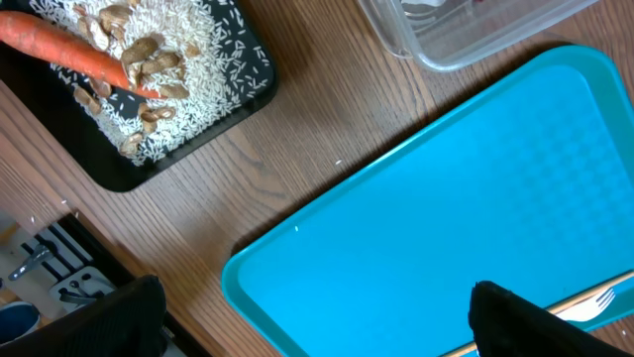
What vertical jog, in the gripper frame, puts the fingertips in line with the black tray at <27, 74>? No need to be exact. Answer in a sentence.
For the arm to point straight at the black tray at <27, 74>, its up/down shift in gripper coordinates is 3 centimeters up.

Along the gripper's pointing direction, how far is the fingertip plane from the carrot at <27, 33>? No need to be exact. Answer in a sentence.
The remaining forward travel before the fingers are even with the carrot at <27, 33> is 20 centimeters.

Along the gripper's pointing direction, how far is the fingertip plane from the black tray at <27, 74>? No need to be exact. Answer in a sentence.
The remaining forward travel before the fingers are even with the black tray at <27, 74> is 21 centimeters.

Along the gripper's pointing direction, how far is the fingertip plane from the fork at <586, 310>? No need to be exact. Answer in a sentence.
The remaining forward travel before the fingers are even with the fork at <586, 310> is 18 centimeters.

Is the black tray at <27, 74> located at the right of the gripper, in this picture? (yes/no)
no

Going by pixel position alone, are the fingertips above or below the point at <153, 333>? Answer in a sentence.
In the 2D image, the fingertips are above the point at <153, 333>.

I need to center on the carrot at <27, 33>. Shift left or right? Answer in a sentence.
The carrot at <27, 33> lies to the gripper's left.

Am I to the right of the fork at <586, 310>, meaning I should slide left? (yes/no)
no

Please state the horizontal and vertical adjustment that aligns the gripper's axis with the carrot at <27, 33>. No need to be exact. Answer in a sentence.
The sideways and vertical offset from the gripper's axis to the carrot at <27, 33> is 22 centimeters left and 7 centimeters up.

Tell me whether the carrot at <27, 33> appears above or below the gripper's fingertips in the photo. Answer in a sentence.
The carrot at <27, 33> appears above the gripper's fingertips in the photo.

